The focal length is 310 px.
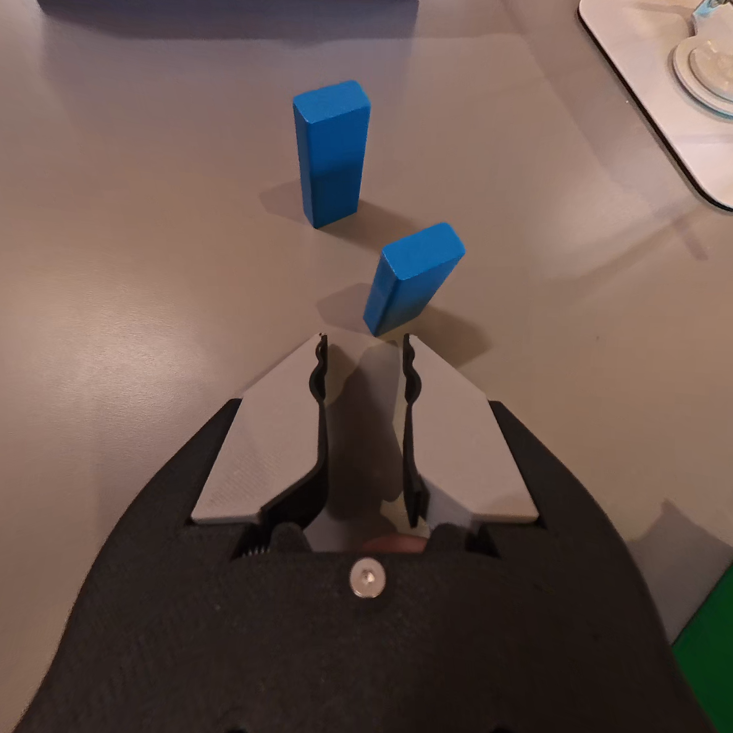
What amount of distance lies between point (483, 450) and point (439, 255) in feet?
0.224

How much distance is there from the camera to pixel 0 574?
0.120m

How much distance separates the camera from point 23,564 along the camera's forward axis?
0.399 feet

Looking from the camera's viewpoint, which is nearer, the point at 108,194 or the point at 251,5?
the point at 108,194

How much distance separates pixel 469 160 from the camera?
204mm

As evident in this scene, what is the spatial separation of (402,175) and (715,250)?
8.65 inches

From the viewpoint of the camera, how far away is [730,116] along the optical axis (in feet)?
0.795

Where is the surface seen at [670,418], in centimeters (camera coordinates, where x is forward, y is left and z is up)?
(17.3, -17.1, -2.9)

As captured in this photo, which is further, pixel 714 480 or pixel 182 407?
pixel 714 480

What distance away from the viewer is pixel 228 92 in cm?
19.4

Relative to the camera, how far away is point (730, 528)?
16.1 cm

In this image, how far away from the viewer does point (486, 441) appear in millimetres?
80

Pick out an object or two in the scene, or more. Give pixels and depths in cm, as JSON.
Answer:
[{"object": "plain grey tabletop", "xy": [159, 277], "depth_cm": 15.8}]

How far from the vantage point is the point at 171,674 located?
1.58 inches

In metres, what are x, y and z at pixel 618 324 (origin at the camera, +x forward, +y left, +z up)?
(0.185, -0.152, 0.025)

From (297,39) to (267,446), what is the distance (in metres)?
0.283

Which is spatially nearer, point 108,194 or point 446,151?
point 108,194

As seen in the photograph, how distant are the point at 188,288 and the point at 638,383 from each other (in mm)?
254
